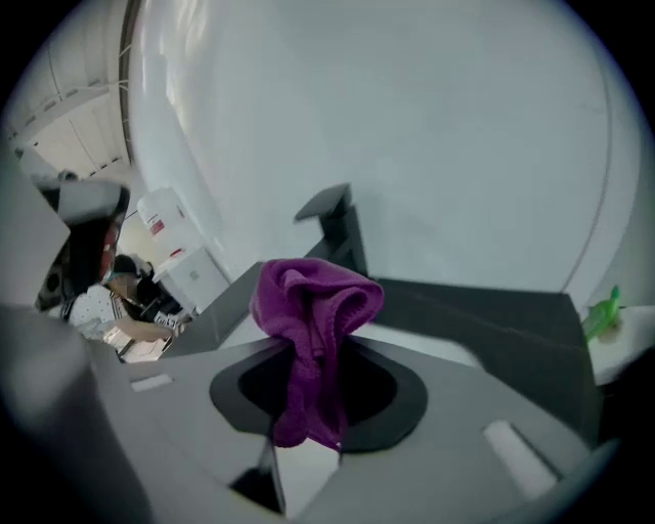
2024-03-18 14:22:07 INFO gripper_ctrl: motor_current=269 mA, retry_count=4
The surface at column 246, row 242 vs the spot at column 311, row 329, which is nearer the lens?
the spot at column 311, row 329

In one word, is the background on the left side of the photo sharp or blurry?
Blurry

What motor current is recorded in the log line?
The recorded motor current is 269 mA.

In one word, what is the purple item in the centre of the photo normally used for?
Wiping

Distance of the faucet at column 333, row 219 from the lens?
19.0 cm

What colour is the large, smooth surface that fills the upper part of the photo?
White or pale grey

